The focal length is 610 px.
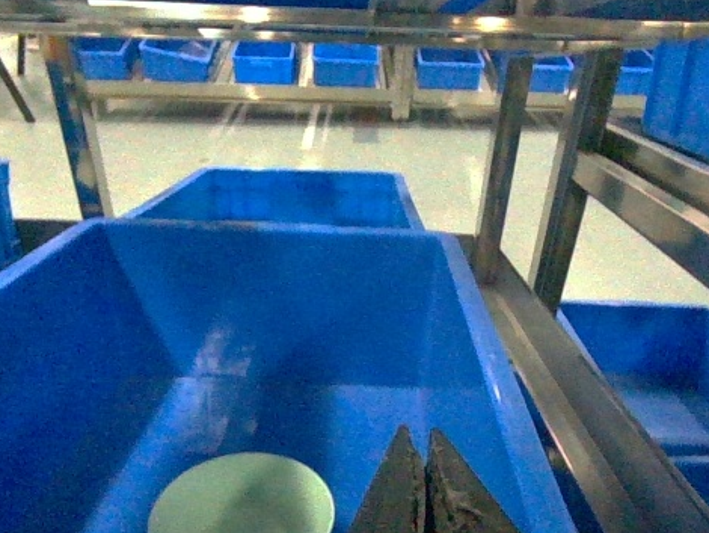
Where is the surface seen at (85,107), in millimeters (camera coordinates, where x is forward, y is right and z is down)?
(944, -412, -242)

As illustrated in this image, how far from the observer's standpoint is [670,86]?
3.096ft

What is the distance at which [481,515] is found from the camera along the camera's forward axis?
74 millimetres

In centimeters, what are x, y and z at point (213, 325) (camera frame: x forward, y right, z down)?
(62.0, -14.5, 6.1)

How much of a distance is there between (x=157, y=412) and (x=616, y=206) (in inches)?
23.49

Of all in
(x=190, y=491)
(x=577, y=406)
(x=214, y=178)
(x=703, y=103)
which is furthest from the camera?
(x=214, y=178)

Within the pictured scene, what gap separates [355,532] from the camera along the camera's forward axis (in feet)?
0.236

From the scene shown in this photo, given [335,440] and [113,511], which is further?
[335,440]

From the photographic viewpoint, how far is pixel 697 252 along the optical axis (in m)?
0.557

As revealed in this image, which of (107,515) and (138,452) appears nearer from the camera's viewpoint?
(107,515)

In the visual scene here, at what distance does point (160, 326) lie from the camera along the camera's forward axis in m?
0.623

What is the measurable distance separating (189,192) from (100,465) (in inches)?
18.95

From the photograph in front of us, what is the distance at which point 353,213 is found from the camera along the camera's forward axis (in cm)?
104.0

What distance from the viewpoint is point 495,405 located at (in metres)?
0.304

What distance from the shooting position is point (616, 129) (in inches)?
34.08

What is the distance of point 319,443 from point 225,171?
0.595 m

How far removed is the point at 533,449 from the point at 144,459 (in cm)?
36.7
